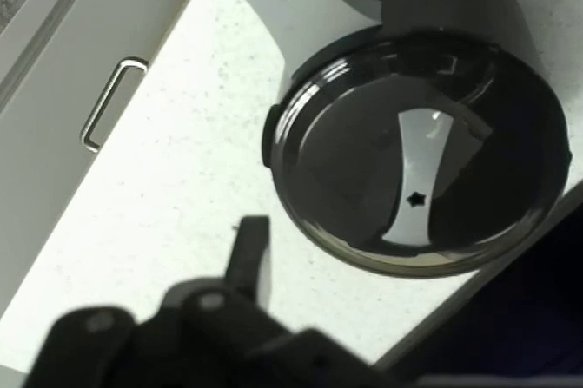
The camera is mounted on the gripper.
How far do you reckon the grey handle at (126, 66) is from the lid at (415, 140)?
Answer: 0.288 m
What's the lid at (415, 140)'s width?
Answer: 0.107 m
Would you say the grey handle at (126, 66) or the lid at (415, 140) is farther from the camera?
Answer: the grey handle
